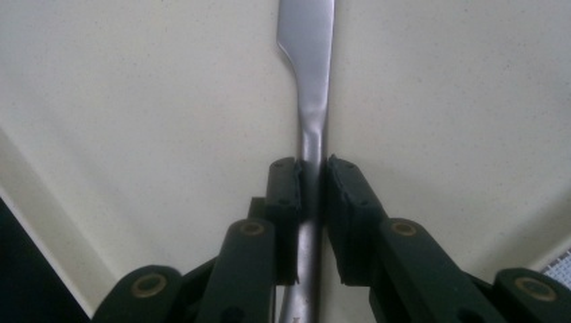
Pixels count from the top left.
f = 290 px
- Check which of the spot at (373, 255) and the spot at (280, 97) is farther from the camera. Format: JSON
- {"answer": "spot at (280, 97)"}
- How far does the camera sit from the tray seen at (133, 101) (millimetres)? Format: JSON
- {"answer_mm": 125}
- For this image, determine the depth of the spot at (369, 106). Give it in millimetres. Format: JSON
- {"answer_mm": 109}
